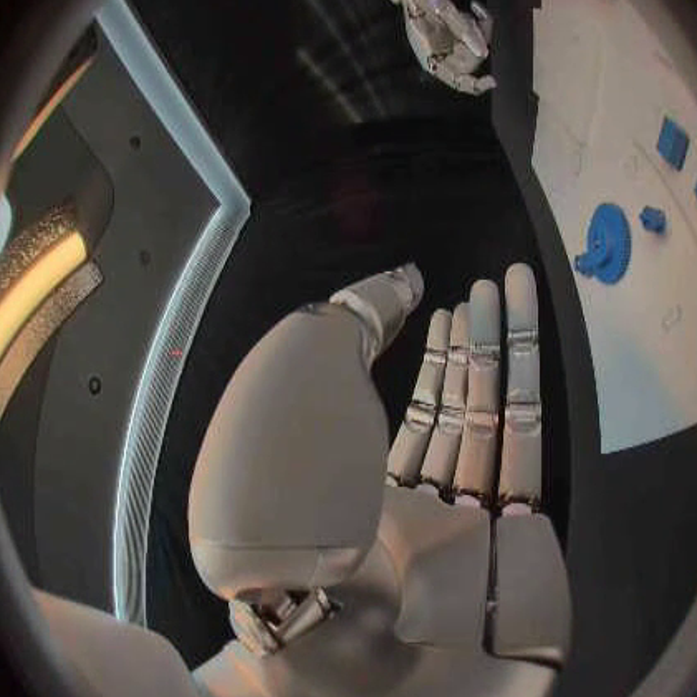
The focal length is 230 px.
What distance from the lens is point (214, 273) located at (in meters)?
1.333

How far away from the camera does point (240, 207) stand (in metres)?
1.523

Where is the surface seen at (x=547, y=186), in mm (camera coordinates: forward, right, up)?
(240, 319, 220)

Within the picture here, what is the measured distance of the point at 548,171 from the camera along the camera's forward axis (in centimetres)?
22.3

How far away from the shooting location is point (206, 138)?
1.420m

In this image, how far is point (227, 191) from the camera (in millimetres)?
1514

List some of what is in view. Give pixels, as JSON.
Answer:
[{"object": "gear", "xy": [605, 240]}]

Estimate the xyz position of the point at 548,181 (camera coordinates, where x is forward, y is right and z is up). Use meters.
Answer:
(0.232, 0.315, 0.222)

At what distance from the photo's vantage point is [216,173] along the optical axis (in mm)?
1482

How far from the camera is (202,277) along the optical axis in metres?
1.285

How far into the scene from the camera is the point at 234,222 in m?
1.486
